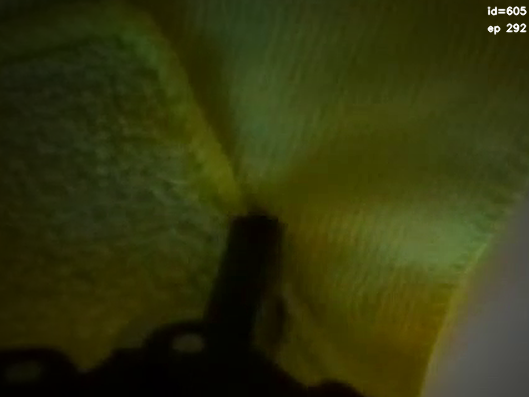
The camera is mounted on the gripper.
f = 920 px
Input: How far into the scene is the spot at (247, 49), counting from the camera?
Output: Approximately 0.139 metres.
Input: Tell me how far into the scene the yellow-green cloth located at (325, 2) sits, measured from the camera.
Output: About 0.133 metres.
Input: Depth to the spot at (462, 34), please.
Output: About 0.133 metres.
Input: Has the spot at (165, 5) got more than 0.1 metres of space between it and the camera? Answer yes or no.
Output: Yes
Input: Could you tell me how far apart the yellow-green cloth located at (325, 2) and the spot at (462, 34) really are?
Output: Roughly 0.021 metres.
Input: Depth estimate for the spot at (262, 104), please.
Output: Maybe 0.143 metres.
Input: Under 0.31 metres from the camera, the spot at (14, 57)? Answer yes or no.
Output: Yes
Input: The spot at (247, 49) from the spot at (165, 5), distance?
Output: Straight line: 0.014 metres.
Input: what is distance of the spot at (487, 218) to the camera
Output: 0.145 metres from the camera.
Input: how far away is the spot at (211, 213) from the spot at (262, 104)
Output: I'd say 0.021 metres.
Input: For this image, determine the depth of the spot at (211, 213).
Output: The depth is 0.151 metres.
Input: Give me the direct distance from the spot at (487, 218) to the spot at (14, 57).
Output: Looks like 0.077 metres.
